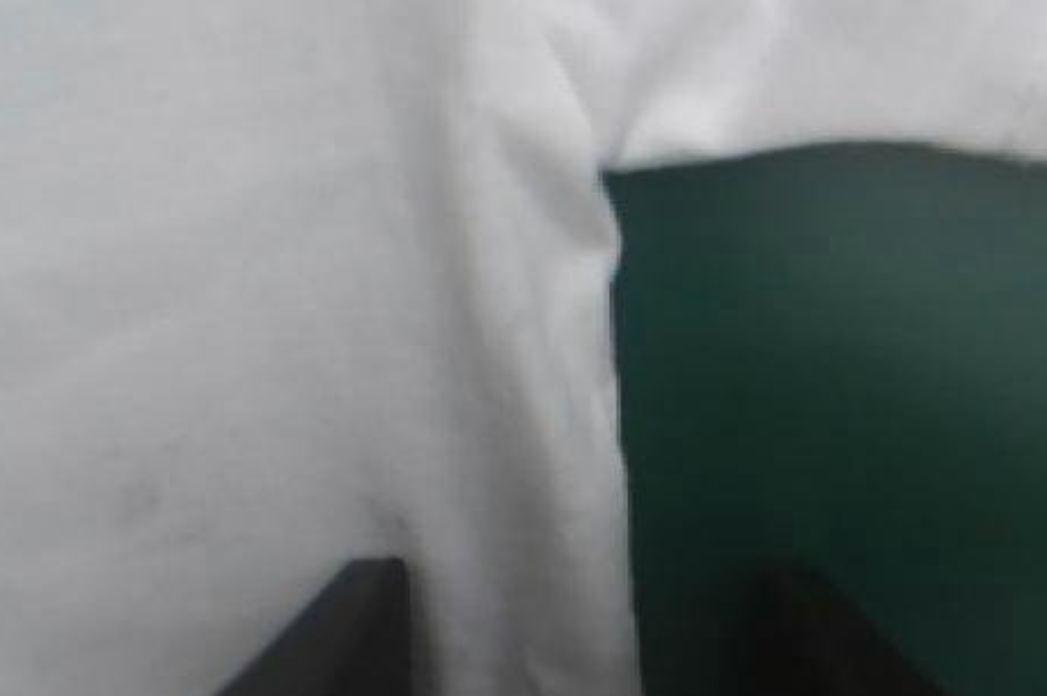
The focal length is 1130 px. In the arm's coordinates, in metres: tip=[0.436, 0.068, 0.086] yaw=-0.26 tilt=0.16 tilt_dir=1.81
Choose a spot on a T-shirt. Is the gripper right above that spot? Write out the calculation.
T-shirt: at (184, 262)
Where the gripper would land: (583, 639)
Error right in the image ~ -0.042 m
Error up in the image ~ 0.041 m
Image right, in the arm's axes = (cos(yaw), sin(yaw)) = (cos(-0.26), sin(-0.26)) = (0.966, -0.257)
Image up, in the arm's axes = (-sin(yaw), cos(yaw)) = (0.257, 0.966)
Move = error right * image right + error up * image up = -0.042 * (0.966, -0.257) + 0.041 * (0.257, 0.966) = (-0.030, 0.050) m
Goal = tip + move = (0.436, 0.068) + (-0.030, 0.050) = (0.406, 0.118) m
Length of the move = sqrt((-0.030)**2 + 0.050**2) = 0.058 m
Lined up (within 0.02 m)? 0.058 >= 0.02, so no
